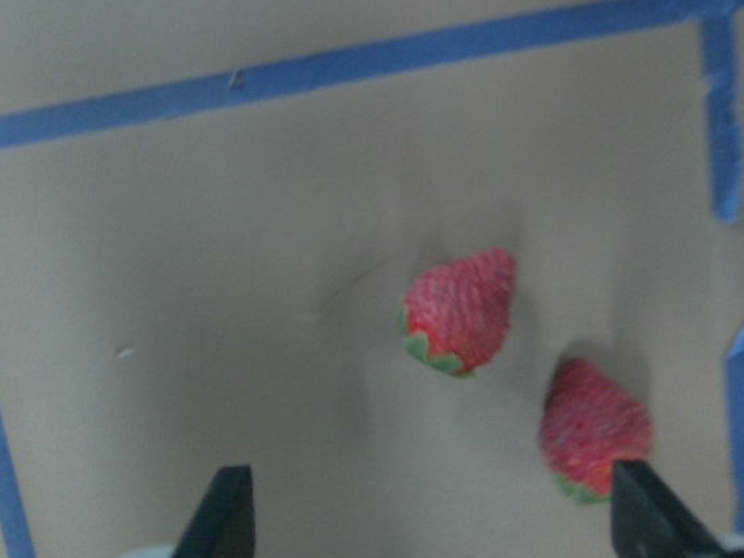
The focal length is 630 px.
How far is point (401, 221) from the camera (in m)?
0.189
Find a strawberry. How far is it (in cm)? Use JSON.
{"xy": [455, 306], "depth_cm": 17.7}
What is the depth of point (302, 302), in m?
0.194
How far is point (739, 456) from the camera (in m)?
0.196
